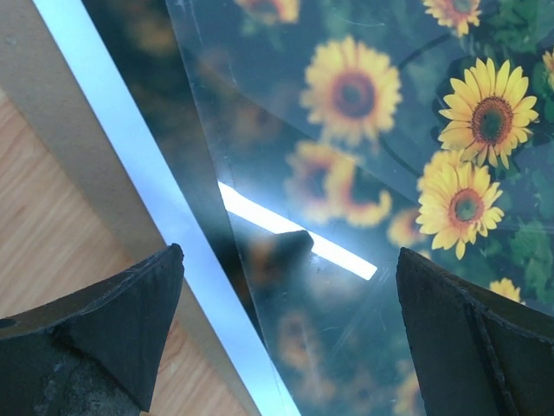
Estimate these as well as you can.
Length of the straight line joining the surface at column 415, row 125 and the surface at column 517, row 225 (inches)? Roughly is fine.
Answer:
Straight line: 4 inches.
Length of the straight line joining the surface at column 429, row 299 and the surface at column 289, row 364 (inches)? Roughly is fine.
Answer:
Straight line: 4 inches.
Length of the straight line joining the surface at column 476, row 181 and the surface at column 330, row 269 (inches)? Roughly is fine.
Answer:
Straight line: 4 inches.
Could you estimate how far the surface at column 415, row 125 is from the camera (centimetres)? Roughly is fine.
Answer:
Roughly 21 centimetres from the viewpoint.
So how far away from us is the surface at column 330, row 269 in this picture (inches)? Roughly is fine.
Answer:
That's 8 inches.
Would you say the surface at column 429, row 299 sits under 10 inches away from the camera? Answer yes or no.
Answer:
yes
